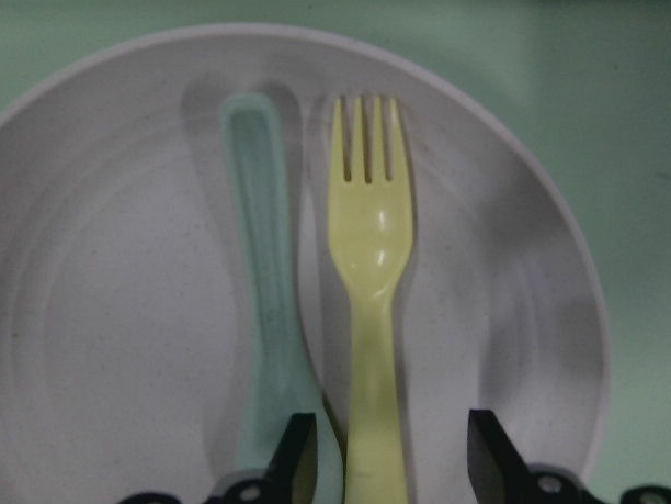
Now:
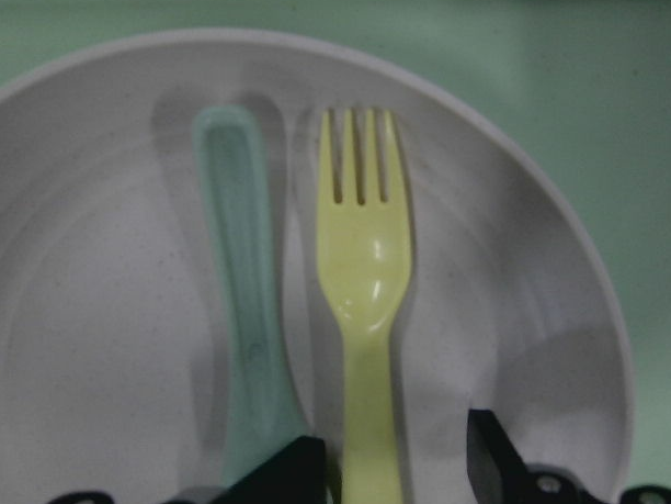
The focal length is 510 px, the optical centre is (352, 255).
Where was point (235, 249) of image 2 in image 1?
[255, 222]
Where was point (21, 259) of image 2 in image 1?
[63, 229]
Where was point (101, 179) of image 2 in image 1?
[136, 157]
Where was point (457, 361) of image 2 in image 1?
[453, 327]
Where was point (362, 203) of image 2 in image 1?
[369, 181]
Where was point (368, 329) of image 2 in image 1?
[373, 295]
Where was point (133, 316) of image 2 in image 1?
[162, 282]
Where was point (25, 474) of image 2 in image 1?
[62, 425]
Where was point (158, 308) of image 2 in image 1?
[185, 275]
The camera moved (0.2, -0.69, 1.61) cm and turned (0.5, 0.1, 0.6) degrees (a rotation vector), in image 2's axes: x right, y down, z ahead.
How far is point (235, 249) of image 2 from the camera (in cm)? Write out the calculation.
In image 1: (255, 222)
Lens distortion: small
Corrected for the turn = (255, 222) rotated by (-0.5, -0.1, -0.6) degrees = (254, 227)
Parallax in y = 227 - 249 = -22 px
Pixels from centre = 227 - 255 = -28 px
Depth = (focal length * move down - pixels from centre * move ahead) / parallax = (510 * (-0.69) - (-28) * 1.61) / (-22) = (-351.9 - (-45.08)) / (-22) = -306.82 / (-22) = 13.9 cm
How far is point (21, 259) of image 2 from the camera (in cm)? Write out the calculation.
In image 1: (63, 229)
Lens distortion: small
Corrected for the turn = (63, 229) rotated by (-0.5, -0.1, -0.6) degrees = (62, 236)
Parallax in x = 62 - 21 = 41 px
Pixels from centre = 62 - 352 = -290 px
Depth = (focal length * move right - pixels from centre * move ahead) / parallax = (510 * 0.2 - (-290) * 1.61) / 41 = (102 - (-466.9)) / 41 = 568.9 / 41 = 13.9 cm
